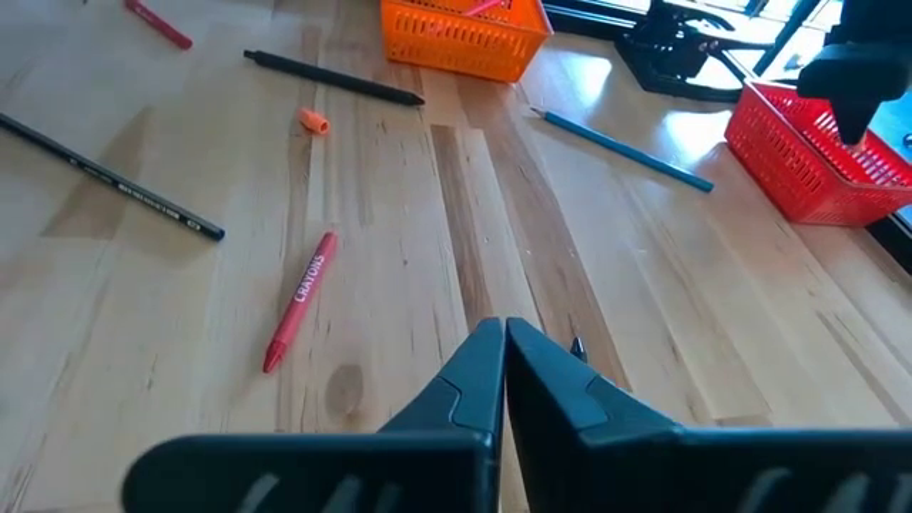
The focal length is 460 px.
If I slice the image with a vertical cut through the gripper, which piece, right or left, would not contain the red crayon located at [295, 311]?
right
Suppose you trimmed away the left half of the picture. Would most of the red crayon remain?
no
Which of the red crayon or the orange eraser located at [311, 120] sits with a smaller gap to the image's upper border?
the orange eraser
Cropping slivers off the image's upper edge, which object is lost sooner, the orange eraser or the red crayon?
the orange eraser
